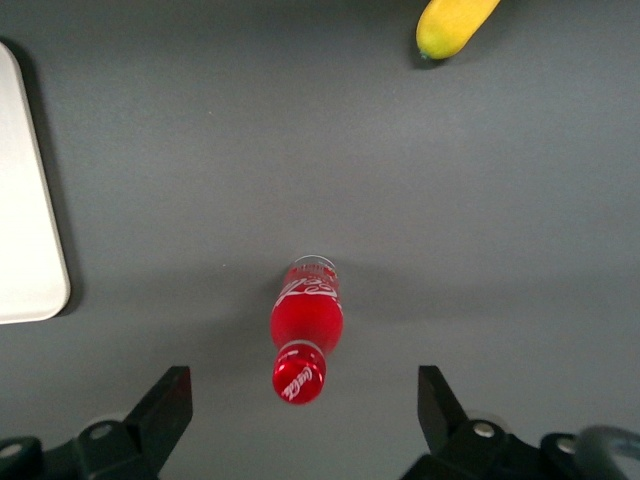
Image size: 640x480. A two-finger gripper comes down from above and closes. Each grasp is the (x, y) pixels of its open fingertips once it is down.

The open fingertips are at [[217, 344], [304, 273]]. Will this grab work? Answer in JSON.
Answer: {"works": false, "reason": "misses"}

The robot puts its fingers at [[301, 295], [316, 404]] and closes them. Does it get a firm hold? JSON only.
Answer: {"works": true}

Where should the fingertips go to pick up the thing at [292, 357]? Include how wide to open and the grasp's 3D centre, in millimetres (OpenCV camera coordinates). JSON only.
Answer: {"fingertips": [[258, 348], [344, 358]], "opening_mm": 49, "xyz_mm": [-13, 64, 217]}

